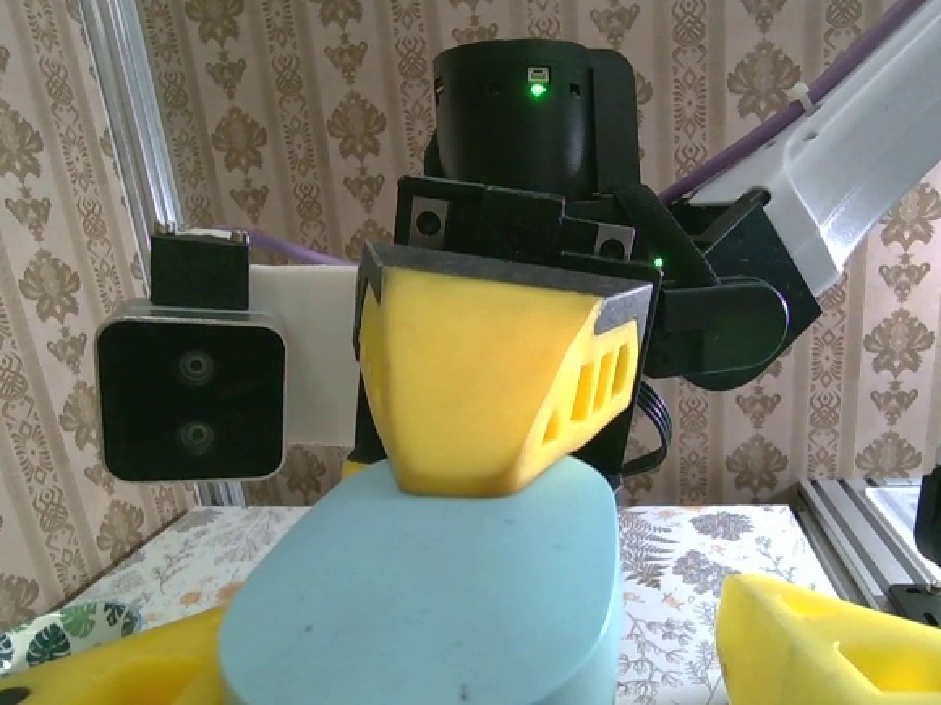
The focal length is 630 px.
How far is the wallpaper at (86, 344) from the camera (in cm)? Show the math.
True size ≈ 56.5 cm
Edge pixels: (86, 49), (86, 584)
Size in the image = 584 − 49 = 535 px
Distance = focal length × true size ÷ size in the image = 630 × 56.5 ÷ 535 = 66.5 cm
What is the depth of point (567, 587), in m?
0.062
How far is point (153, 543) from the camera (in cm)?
70.3
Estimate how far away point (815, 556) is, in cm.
57.0
